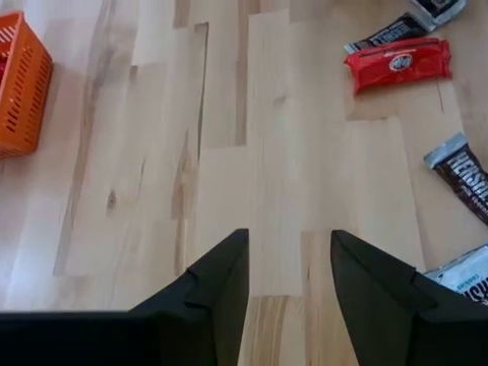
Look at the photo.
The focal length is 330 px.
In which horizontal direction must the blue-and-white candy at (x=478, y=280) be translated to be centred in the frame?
Left.

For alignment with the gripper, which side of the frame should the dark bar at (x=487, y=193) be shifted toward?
Left.

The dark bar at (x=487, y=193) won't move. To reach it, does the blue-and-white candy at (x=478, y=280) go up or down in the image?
Up.

